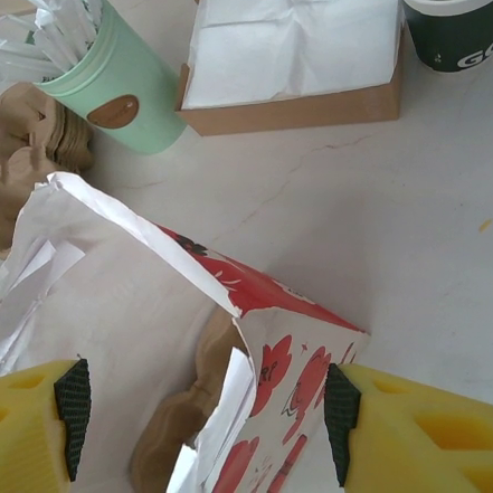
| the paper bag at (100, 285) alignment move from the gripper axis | Left 3 inches, then down 3 inches |
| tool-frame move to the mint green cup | Left 3 inches, then up 0 inches, then forward 14 inches |
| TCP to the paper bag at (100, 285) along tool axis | 6 inches |
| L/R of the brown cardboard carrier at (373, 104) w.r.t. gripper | Right |
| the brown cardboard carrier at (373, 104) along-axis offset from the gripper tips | 12 inches |
